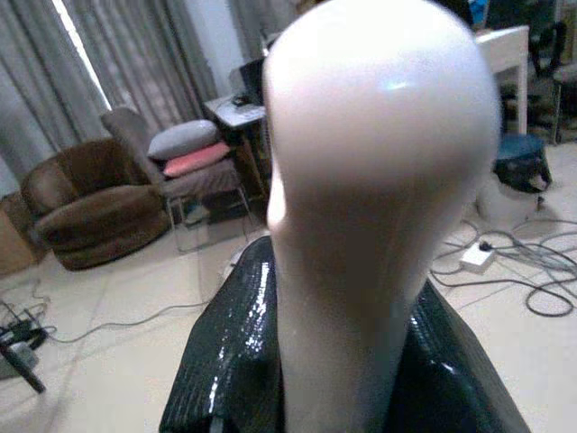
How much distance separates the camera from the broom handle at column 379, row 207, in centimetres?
Close to 5.0 cm.
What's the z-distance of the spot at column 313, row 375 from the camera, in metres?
About 0.058 m.
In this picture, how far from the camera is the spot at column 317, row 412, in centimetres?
Somewhere near 6.1 cm.
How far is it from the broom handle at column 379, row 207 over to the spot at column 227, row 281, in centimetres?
Somewhere around 3.4 cm.
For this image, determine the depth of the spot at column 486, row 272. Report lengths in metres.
Estimated at 1.134 m.
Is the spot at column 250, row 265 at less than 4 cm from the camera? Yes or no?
no
